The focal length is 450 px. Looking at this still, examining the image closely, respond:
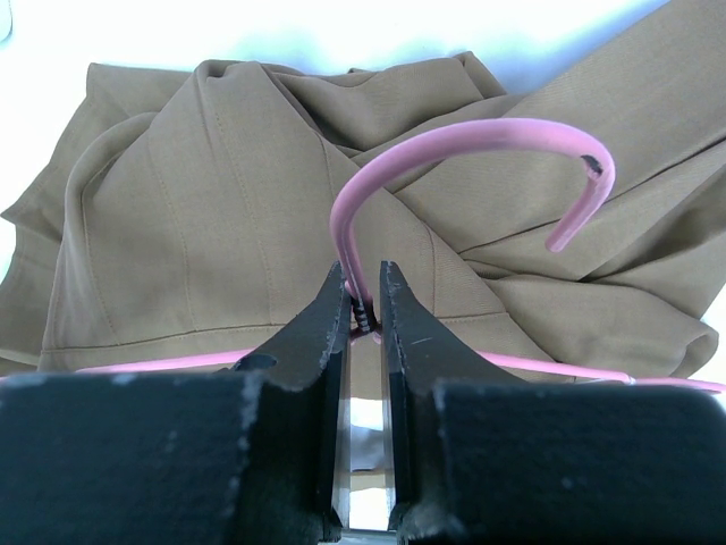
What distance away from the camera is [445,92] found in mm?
276

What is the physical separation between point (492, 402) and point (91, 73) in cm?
35.2

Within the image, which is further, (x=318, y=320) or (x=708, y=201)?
(x=708, y=201)

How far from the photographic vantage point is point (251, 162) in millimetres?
261

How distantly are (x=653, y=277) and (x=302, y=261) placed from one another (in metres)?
0.213

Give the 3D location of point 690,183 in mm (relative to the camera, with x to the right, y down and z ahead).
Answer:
(175, -50, 238)

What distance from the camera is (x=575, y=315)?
0.868 ft

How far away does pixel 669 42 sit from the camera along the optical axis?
22.6 cm

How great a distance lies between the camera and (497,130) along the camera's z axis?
8.4cm

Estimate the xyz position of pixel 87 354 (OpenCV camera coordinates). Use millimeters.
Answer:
(-189, 53, 297)

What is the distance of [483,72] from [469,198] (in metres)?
0.084

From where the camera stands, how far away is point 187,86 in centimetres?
26.4

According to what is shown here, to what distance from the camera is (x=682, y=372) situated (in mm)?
280

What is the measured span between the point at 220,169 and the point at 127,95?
9.5cm

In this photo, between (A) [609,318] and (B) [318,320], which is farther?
(A) [609,318]

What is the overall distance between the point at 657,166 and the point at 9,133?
0.408 meters

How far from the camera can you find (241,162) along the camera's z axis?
0.857 feet

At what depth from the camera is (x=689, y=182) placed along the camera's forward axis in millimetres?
238

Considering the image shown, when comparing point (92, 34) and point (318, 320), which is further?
point (92, 34)

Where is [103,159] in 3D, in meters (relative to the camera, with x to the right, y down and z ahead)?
(-0.170, -0.075, 0.282)

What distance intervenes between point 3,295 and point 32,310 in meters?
0.021
